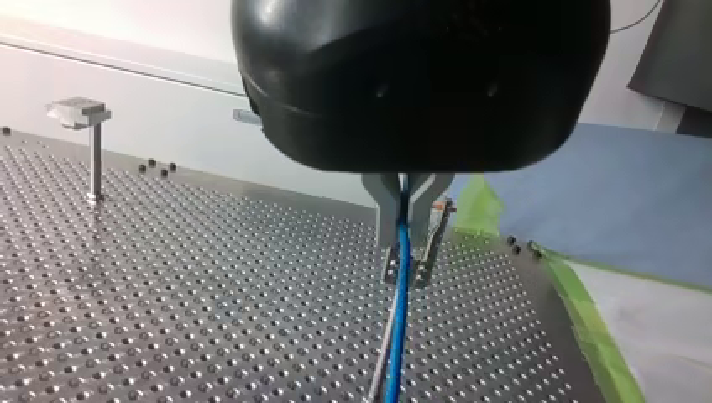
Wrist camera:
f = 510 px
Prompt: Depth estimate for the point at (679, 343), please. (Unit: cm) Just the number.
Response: 58.0

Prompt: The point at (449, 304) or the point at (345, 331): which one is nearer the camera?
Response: point at (345, 331)

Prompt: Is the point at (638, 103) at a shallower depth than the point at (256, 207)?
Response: No

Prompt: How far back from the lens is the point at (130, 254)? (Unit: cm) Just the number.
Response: 50.1

